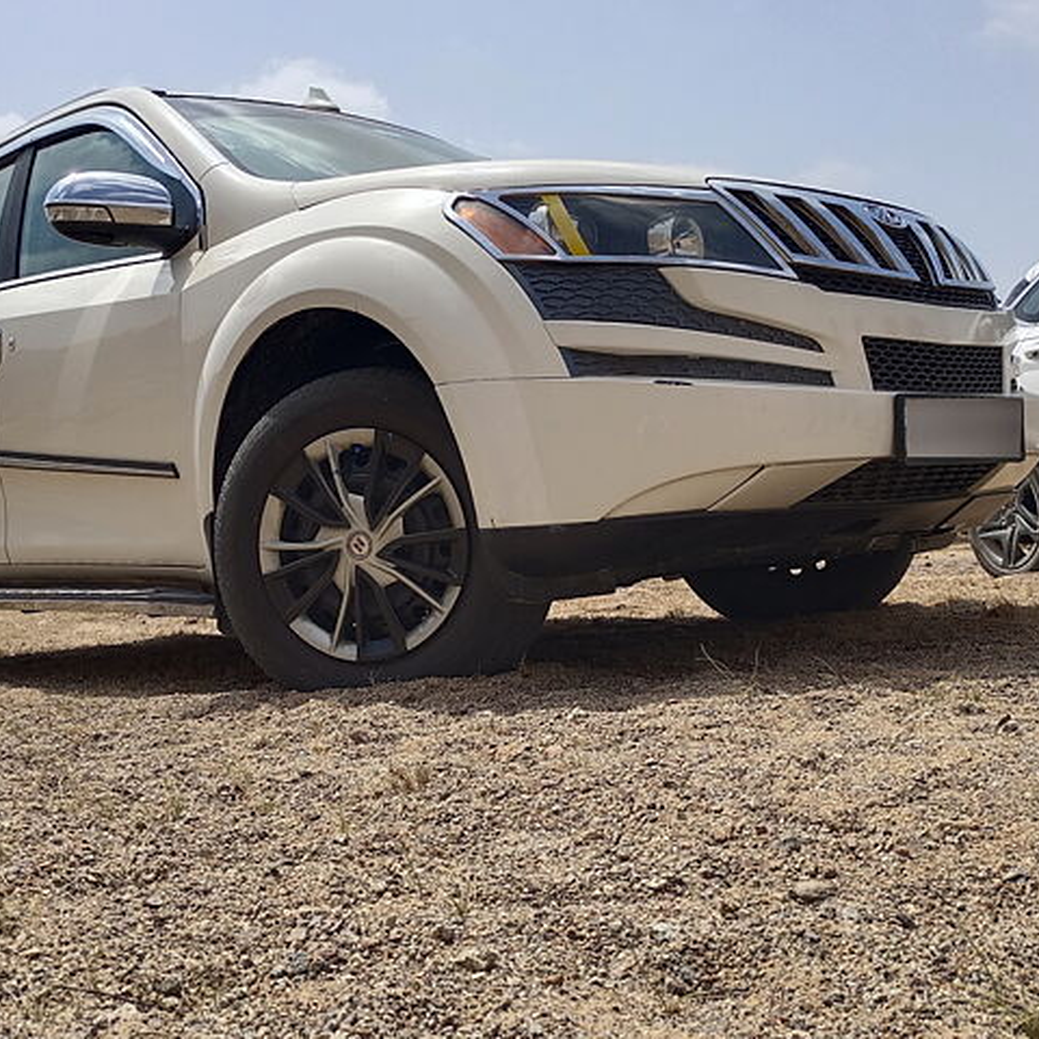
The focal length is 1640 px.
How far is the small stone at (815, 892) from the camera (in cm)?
239.3
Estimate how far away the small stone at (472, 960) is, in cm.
222.9
